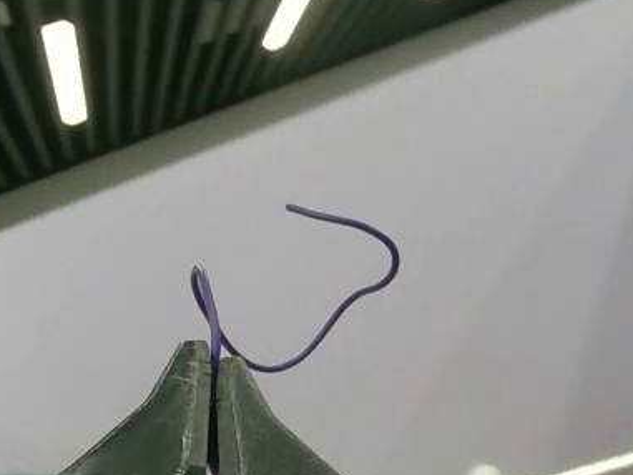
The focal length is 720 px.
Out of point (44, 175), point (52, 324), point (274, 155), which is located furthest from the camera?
point (44, 175)

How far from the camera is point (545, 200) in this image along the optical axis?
0.842 metres

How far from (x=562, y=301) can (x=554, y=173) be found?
5.64 inches

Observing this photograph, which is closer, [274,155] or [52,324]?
[52,324]

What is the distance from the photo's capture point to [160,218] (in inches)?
28.81

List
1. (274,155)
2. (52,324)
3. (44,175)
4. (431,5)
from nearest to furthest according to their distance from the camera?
(52,324) → (274,155) → (44,175) → (431,5)

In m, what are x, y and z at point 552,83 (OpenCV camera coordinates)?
(0.261, -0.171, 0.860)

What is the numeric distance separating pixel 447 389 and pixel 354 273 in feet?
0.524

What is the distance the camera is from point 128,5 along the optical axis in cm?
272.1

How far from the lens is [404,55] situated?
436.9 centimetres

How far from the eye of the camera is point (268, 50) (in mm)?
3694

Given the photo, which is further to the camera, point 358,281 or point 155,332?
point 358,281

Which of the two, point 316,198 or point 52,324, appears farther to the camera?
point 316,198

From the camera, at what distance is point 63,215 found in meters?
0.703

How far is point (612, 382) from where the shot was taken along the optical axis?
0.834 m

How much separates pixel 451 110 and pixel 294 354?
32.1cm

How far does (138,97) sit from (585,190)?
295.3 centimetres

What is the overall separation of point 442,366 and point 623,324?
0.716 ft

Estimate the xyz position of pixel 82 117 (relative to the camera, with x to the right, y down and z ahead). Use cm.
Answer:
(-111.7, -57.3, 333.3)

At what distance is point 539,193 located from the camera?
84.1 cm

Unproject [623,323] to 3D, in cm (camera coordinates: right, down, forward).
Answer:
(33.9, 9.7, 84.7)

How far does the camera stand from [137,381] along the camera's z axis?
2.309 feet

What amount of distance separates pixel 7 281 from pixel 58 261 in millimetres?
54
